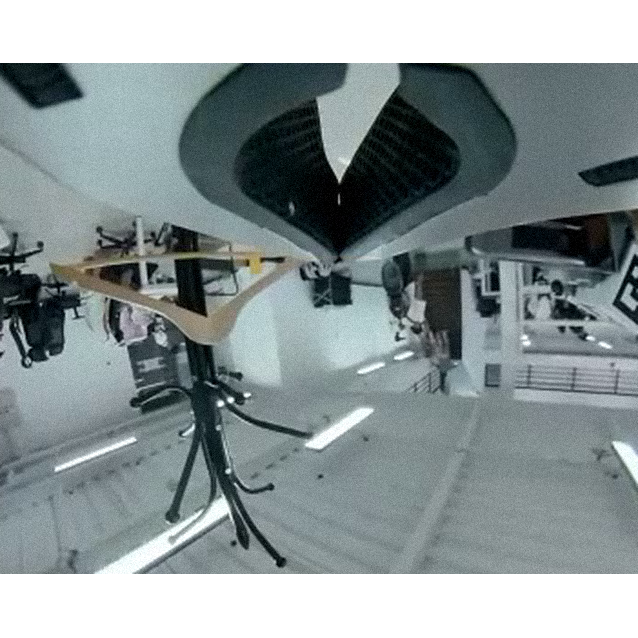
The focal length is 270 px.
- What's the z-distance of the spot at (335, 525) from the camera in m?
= 1.80
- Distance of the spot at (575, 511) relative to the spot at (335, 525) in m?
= 2.11
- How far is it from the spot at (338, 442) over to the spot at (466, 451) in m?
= 1.69
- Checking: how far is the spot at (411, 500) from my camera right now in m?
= 2.00
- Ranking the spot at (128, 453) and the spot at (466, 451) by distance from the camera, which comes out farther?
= spot at (128, 453)
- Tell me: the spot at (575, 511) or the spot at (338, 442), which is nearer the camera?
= spot at (575, 511)
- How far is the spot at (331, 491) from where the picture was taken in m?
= 2.32
